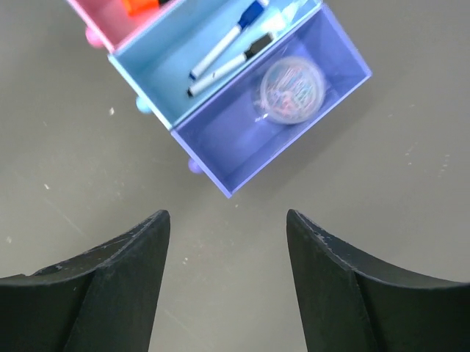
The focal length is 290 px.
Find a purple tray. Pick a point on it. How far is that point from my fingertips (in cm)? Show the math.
Where the fingertips would meet: at (227, 217), depth: about 14.9 cm
Purple tray: at (232, 143), depth: about 31.5 cm
Forward = object depth - fingertip depth = 31.5 - 14.9 = 16.6 cm
Right of the fingertips: about 0.1 cm
Down from the fingertips: about -5.8 cm
Distance = sqrt(forward^2 + right^2 + down^2) = sqrt(16.6^2 + 0.1^2 + (-5.8)^2) = 17.6 cm
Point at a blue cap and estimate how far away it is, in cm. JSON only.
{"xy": [248, 20], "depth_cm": 29.6}
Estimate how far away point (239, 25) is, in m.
0.298
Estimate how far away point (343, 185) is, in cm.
33.6
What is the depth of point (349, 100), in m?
0.325
